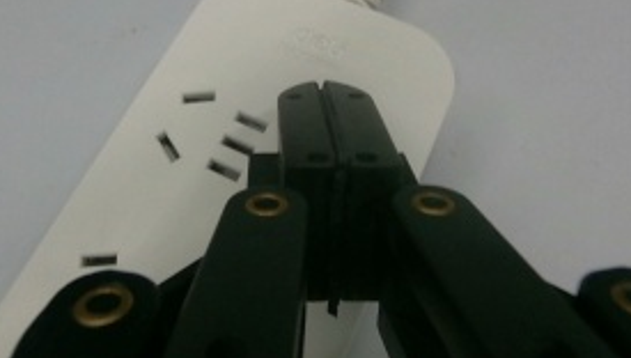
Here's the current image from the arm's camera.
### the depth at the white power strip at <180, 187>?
I'd say 4.3 in.

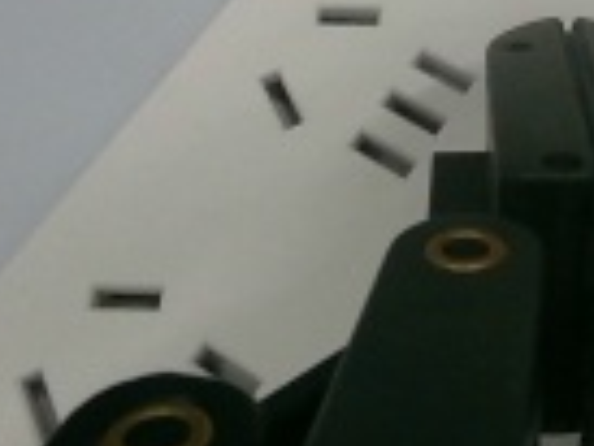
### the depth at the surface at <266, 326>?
I'd say 4.3 in.

